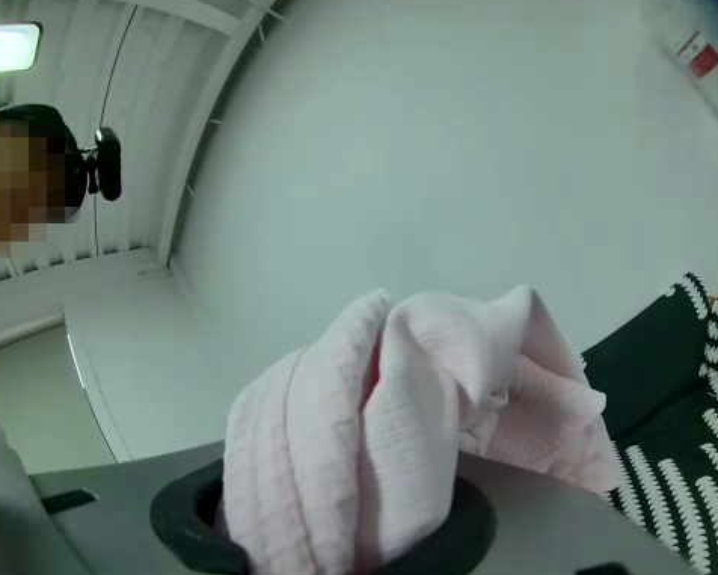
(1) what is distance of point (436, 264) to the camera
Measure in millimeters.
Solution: about 802 millimeters
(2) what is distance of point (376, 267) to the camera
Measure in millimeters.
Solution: about 904 millimeters
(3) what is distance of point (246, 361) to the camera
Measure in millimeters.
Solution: about 1381 millimeters
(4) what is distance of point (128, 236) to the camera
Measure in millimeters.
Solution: about 1373 millimeters
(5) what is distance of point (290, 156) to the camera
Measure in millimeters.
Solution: about 1010 millimeters
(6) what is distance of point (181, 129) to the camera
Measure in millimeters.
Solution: about 1108 millimeters
